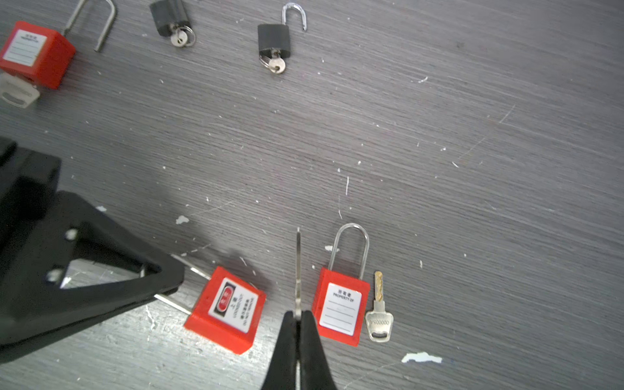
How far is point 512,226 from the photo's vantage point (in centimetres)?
20.7

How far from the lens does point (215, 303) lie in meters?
0.152

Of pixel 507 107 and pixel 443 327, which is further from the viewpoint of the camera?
pixel 507 107

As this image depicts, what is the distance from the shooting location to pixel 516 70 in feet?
0.780

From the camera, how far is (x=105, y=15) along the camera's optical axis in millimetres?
227

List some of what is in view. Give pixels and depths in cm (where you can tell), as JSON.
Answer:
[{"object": "held padlock", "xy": [226, 309], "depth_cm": 15.3}, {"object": "loose key", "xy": [379, 314], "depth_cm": 18.7}, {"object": "flat silver key", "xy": [297, 270]}]

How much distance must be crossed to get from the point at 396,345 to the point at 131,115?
1.019 ft

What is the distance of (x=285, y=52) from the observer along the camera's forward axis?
0.220 meters

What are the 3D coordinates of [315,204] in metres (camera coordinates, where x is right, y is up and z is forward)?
(0.017, -0.007, 0.203)

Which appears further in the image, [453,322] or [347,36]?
[347,36]

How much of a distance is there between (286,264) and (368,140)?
13.6 cm

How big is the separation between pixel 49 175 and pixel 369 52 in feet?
0.882

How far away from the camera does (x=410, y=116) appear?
8.76 inches

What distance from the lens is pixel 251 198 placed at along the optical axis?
201 mm

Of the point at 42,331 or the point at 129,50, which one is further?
the point at 129,50

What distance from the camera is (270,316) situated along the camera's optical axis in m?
0.185

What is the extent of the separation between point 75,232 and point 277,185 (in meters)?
0.136

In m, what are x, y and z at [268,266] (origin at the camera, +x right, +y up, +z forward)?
(-0.026, -0.057, 0.192)
